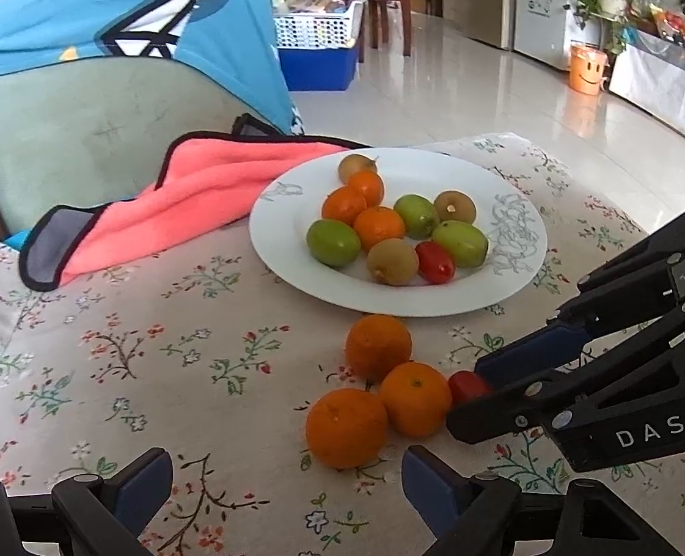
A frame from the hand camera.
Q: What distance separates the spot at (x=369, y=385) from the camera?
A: 21 cm
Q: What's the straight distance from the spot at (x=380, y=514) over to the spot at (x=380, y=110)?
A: 155 cm
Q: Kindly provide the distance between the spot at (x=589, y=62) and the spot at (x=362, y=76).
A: 117 cm
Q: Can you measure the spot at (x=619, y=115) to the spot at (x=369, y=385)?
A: 225 cm
